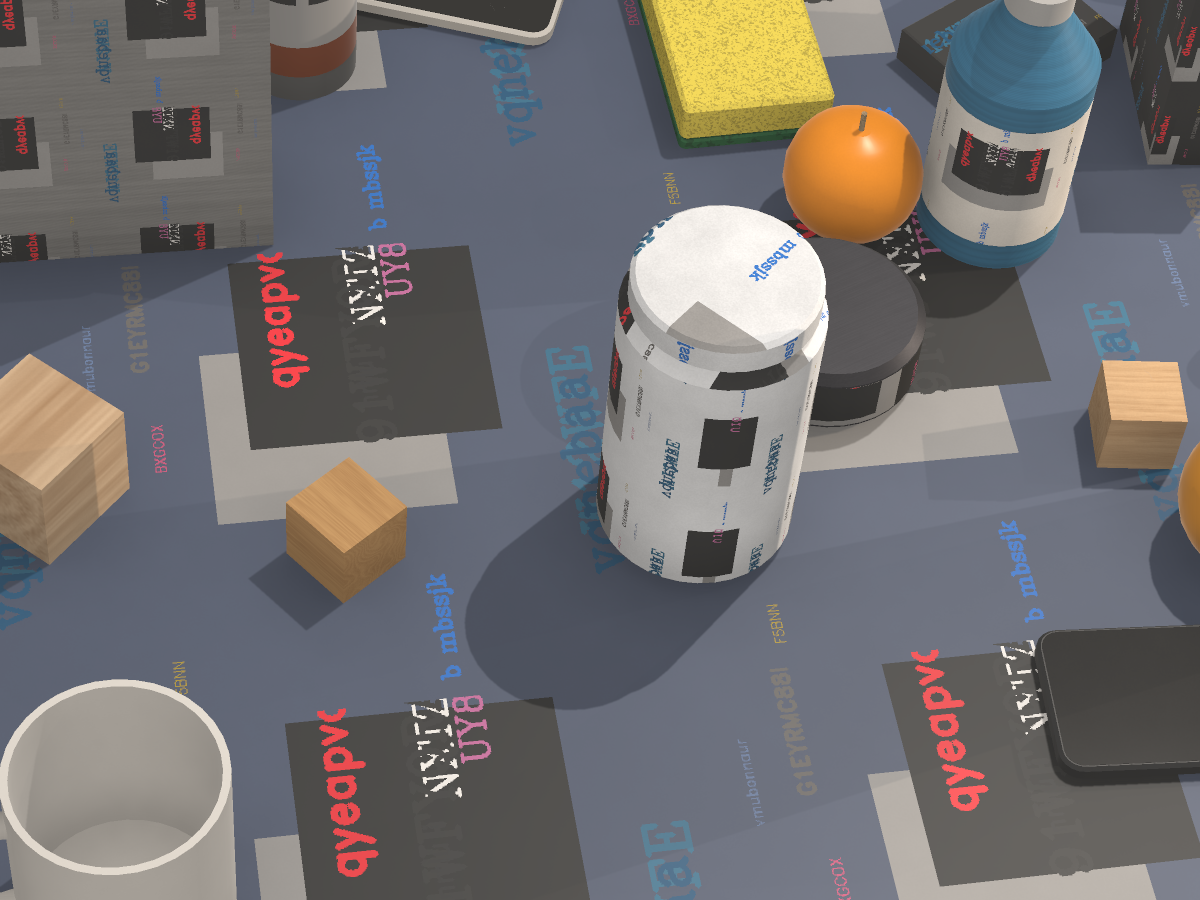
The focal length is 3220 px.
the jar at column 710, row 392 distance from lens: 1.23 meters
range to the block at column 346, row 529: 1.29 meters
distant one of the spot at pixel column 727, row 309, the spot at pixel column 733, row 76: the spot at pixel column 733, row 76
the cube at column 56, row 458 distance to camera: 1.28 meters
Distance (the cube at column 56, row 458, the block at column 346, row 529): 0.12 meters
